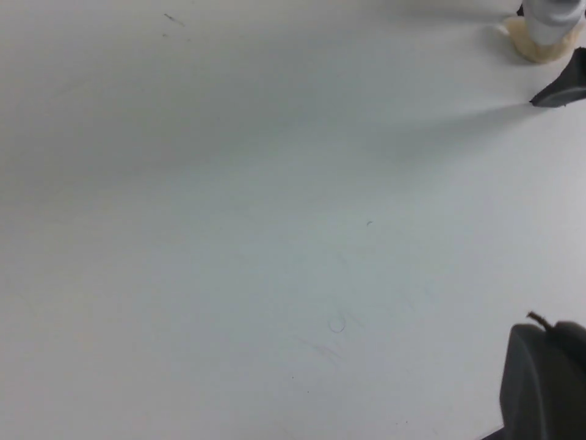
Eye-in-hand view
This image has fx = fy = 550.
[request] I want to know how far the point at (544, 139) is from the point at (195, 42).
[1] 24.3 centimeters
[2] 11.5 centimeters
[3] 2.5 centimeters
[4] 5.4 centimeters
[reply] [1]
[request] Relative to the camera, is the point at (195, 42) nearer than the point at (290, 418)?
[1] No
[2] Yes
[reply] [1]
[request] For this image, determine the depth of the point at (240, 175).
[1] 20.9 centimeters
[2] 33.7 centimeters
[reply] [2]
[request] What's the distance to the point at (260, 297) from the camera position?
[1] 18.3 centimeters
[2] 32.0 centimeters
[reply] [2]
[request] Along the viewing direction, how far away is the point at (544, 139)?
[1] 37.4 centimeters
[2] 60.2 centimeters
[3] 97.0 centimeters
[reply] [1]
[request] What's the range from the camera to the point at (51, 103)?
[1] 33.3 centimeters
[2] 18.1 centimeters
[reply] [1]
